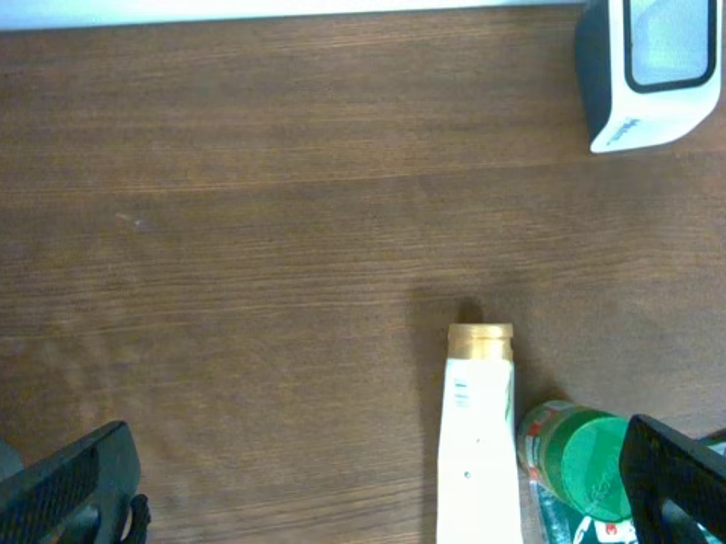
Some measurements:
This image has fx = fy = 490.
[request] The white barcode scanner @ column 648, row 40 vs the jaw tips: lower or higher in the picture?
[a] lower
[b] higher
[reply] b
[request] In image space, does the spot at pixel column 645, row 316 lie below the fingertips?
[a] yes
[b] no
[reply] b
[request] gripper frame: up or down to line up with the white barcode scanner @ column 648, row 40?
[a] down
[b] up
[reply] b
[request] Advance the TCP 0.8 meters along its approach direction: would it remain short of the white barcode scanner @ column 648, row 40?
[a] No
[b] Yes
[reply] a
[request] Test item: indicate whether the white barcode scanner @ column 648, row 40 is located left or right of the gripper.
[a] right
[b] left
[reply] a
